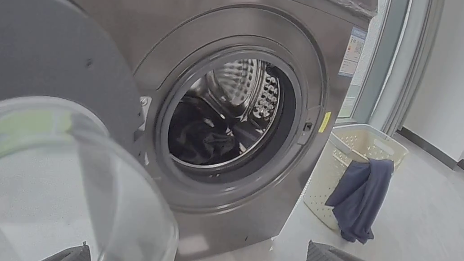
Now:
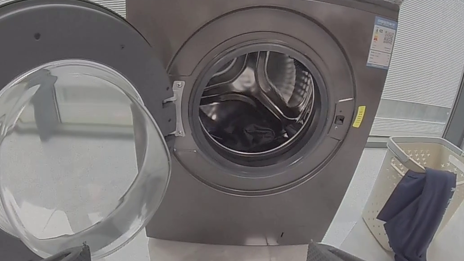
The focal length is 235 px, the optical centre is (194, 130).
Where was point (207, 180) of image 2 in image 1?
[174, 206]
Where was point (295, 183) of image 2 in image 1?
[261, 191]
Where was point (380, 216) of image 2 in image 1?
[328, 203]
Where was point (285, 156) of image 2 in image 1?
[250, 165]
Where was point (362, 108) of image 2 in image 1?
[328, 114]
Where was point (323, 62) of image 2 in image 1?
[302, 70]
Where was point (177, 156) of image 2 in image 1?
hidden
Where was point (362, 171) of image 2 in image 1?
hidden
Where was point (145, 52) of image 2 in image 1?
[118, 66]
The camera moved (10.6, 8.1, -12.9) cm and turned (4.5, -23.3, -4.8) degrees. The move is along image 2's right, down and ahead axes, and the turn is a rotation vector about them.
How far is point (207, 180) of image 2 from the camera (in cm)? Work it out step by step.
Match in image 1: (174, 206)
Lens distortion: small
Without the rotation = (174, 206) rotated by (-4.5, 23.3, 4.8) degrees = (265, 233)
Disparity in x = 265 - 207 = 58 px
Pixels from centre = 265 - 194 = 71 px
Depth = (focal length · move right - pixels from centre · move ahead) / disparity = (235 · 10.6 - 71 · (-12.9)) / 58 = (2491 - (-915.9)) / 58 = 3406.9 / 58 = 58.7 cm
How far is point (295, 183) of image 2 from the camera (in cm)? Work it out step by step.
Match in image 1: (261, 191)
Lens distortion: too large to triangulate
Depth ≈ 58.4 cm
